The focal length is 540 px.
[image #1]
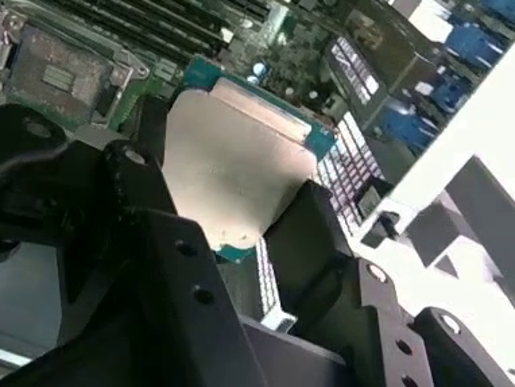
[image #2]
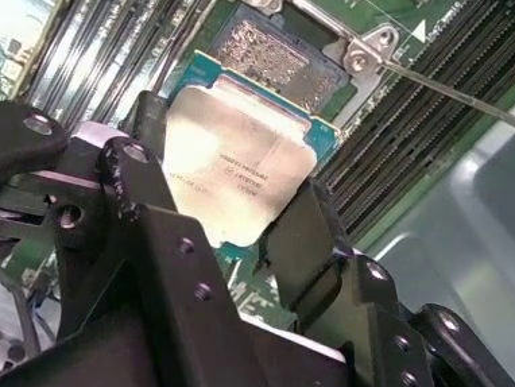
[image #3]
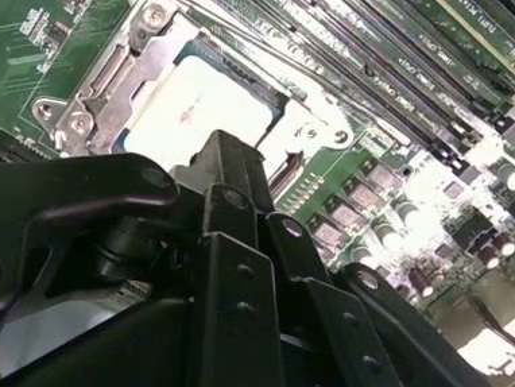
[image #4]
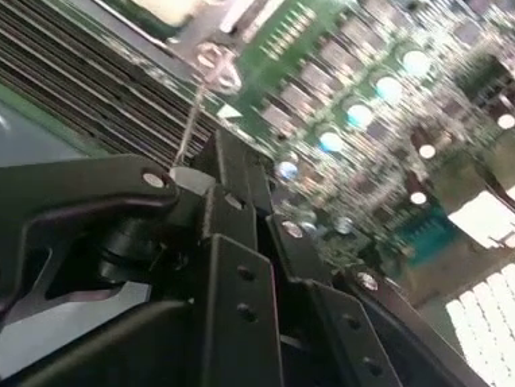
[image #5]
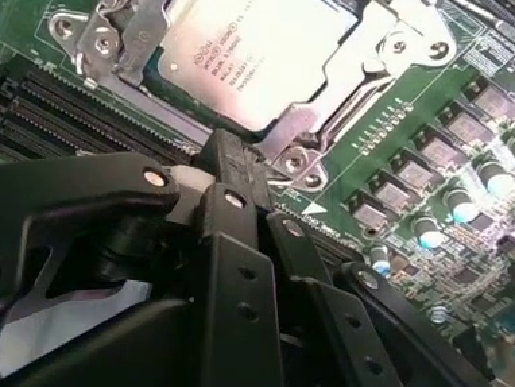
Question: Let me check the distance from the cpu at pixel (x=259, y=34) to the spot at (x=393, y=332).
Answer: It's about 3.4 in.

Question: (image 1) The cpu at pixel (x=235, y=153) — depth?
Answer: I'd say 5.7 in.

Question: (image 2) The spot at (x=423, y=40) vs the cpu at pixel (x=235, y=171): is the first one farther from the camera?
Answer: Yes

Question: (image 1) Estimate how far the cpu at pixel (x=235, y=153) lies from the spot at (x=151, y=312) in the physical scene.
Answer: 3.0 in

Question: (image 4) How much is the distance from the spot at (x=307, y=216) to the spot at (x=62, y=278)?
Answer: I get 6.2 in.

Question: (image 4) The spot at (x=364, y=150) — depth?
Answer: It's roughly 8.8 in from the lens.

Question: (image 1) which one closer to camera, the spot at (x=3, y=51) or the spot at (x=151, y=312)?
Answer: The spot at (x=151, y=312) is the nearer one.

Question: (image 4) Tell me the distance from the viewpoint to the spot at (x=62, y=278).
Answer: I'd say 3.9 in.

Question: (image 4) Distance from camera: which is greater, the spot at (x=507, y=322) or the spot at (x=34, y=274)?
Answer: The spot at (x=507, y=322) is further.

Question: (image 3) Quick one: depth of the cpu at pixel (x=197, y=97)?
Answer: Maybe 7.3 in.

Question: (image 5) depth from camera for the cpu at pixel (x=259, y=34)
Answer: 5.9 in.

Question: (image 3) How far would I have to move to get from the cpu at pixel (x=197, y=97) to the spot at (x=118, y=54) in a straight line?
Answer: They're about 1.2 in apart.

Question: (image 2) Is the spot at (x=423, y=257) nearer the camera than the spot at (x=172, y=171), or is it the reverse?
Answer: That would be the spot at (x=172, y=171).

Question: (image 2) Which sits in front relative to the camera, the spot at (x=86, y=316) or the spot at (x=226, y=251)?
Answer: the spot at (x=86, y=316)

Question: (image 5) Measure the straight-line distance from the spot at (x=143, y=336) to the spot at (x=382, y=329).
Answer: Around 2.1 in, point to point.

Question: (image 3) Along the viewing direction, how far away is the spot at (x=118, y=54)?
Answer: I'd estimate 7.0 in.

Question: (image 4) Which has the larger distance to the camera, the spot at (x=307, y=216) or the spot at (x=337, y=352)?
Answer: The spot at (x=307, y=216) sits farther back.

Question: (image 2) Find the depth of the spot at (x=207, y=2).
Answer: It's 7.6 in away.

